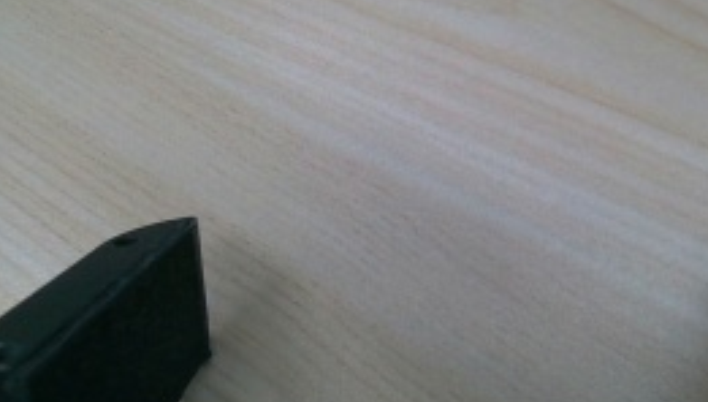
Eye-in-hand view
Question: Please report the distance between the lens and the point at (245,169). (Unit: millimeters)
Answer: 116 millimeters.

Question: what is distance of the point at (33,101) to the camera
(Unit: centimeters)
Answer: 13.0 centimeters.

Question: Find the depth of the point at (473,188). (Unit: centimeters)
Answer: 10.9 centimeters.

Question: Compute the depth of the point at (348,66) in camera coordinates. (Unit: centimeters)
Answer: 12.5 centimeters.

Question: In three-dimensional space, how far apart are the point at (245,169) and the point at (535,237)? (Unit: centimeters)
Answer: 5.6 centimeters.

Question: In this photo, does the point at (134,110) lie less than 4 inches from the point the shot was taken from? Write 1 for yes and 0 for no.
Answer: 0

